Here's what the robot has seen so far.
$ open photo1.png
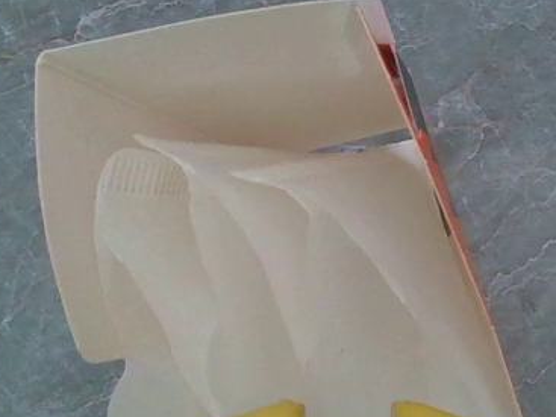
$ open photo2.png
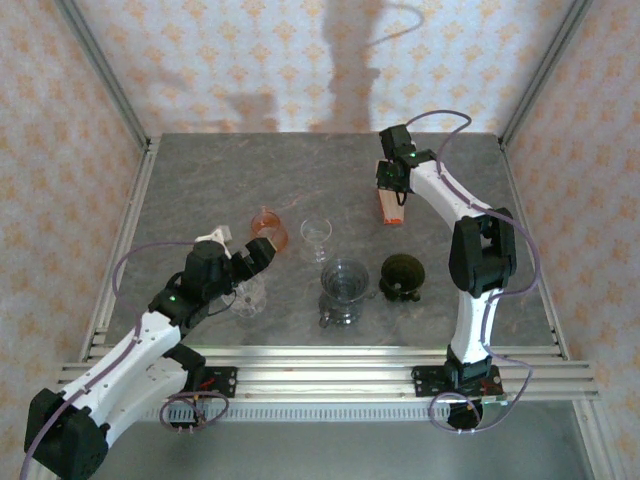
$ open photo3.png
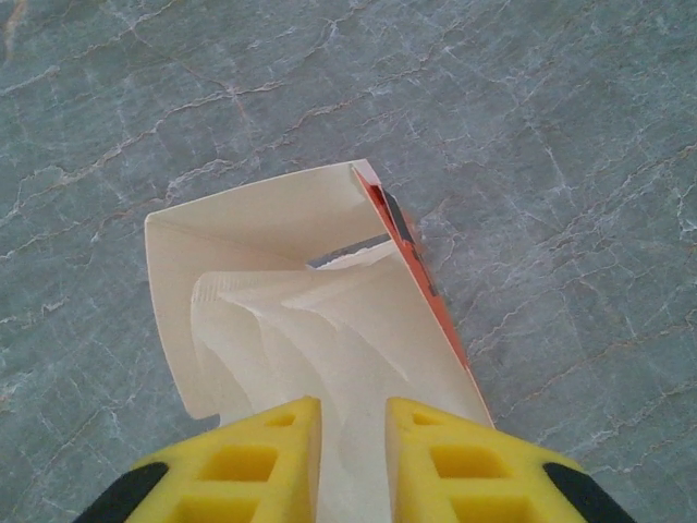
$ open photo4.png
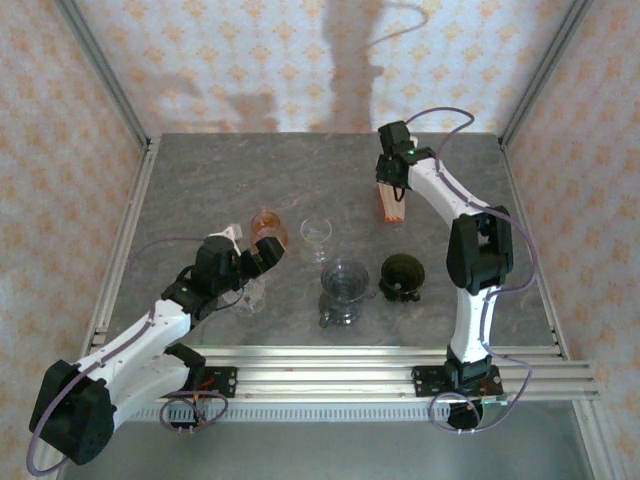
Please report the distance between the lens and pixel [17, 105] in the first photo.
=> Approx. 9.4 inches
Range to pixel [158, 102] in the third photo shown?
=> Approx. 9.7 inches
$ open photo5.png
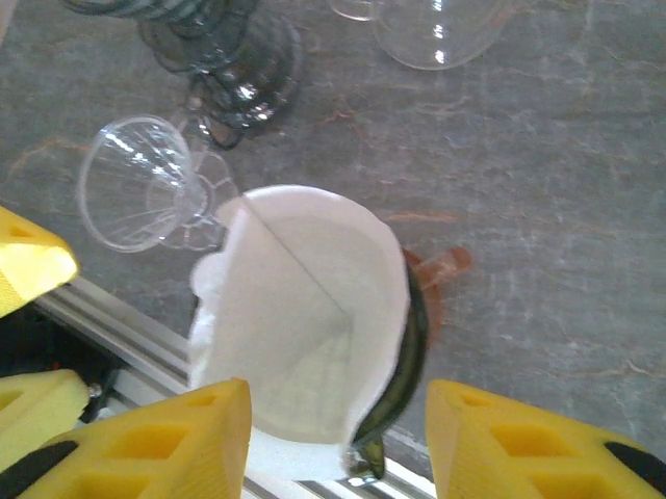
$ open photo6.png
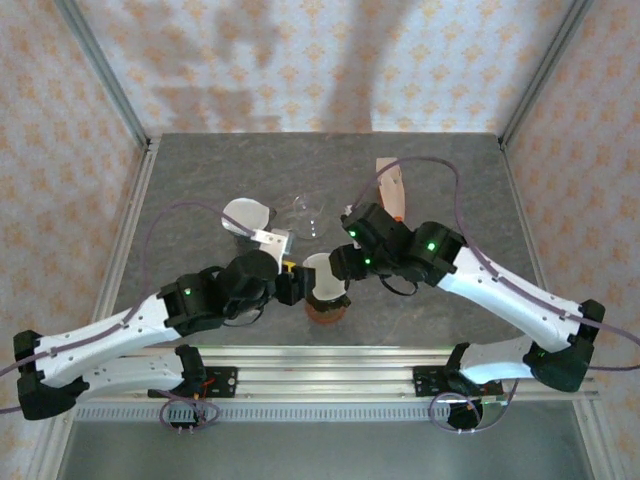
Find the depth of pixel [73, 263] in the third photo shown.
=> Approx. 9.3 inches
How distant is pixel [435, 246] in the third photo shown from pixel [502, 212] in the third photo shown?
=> Approx. 1.5 inches
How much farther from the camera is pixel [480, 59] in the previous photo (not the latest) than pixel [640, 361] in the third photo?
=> 5.0 inches
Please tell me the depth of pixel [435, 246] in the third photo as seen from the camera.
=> Approx. 8.5 inches
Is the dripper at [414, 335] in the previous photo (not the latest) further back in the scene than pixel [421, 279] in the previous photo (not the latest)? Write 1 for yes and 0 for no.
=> 0
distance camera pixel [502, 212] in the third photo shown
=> Approx. 8.4 inches
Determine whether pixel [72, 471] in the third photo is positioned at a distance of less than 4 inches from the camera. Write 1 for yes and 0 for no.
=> 0
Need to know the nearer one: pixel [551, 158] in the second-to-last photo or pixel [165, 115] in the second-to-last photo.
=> Pixel [551, 158] in the second-to-last photo
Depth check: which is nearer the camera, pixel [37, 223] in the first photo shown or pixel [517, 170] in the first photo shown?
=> Pixel [517, 170] in the first photo shown
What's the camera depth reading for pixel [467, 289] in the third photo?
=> Approx. 8.3 inches
